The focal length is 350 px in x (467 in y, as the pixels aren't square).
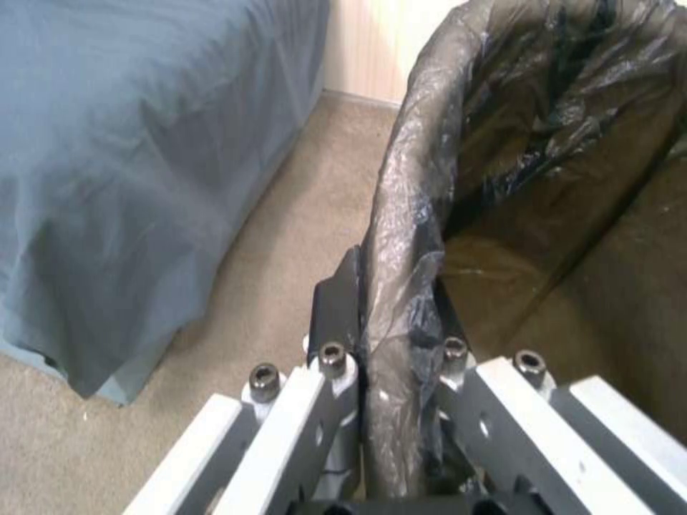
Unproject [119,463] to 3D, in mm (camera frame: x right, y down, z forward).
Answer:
(-276, 190, 426)

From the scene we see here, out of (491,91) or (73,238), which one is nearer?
(491,91)

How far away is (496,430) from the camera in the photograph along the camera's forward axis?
8.2cm

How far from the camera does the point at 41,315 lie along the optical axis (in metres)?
0.274

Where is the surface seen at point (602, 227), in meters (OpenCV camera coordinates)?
(0.168, -0.015, 0.221)

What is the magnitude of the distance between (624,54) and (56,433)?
0.627 meters

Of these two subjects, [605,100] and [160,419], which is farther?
[160,419]

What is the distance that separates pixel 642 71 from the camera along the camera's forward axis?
18.1 centimetres

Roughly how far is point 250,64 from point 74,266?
1.021 ft

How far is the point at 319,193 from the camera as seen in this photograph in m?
0.749

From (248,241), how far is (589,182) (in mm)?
555

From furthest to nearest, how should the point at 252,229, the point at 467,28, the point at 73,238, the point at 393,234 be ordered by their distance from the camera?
the point at 252,229 → the point at 73,238 → the point at 467,28 → the point at 393,234

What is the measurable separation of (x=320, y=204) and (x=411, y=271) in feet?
2.069

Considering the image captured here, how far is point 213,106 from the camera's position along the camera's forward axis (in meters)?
0.426

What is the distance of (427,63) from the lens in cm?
14.8

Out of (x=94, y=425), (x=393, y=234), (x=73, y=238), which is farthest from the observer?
(x=94, y=425)

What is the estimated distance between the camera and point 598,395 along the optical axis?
0.082 m

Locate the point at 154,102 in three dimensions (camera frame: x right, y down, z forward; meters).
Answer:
(-0.189, -0.119, 0.347)

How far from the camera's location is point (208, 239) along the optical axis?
41.7cm

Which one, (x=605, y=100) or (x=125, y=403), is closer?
(x=605, y=100)

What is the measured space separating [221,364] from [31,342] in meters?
0.259

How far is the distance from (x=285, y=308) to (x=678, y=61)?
19.74 inches

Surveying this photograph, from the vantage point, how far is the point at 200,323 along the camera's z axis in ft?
1.817
